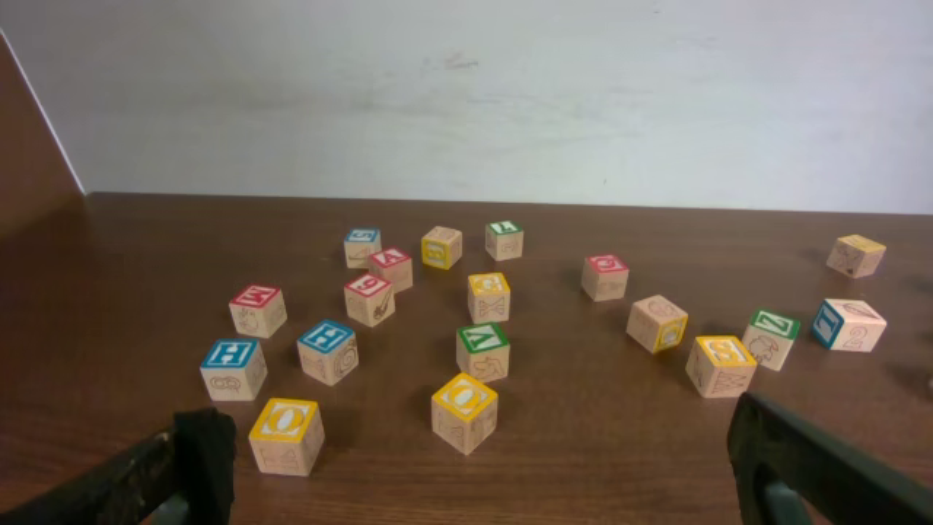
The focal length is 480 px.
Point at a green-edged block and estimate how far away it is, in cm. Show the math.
Pixel: (484, 337)
Opposite edges: (462, 341), (504, 333)
Apparent span = √((504 − 462)² + (341 − 333)²) = 43 px
Actual span ≈ 3.1 cm
Depth = focal length × actual span / apparent span = 480 × 3.1 / 43 = 34.6 cm
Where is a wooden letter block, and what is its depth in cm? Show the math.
Pixel: (235, 372)
Opposite edges: (233, 340), (233, 400)
Apparent span = 400 − 340 = 60 px
Actual span ≈ 4.1 cm
Depth = focal length × actual span / apparent span = 480 × 4.1 / 60 = 32.8 cm
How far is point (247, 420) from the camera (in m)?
0.31
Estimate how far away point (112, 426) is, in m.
0.31
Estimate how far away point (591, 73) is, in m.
0.55
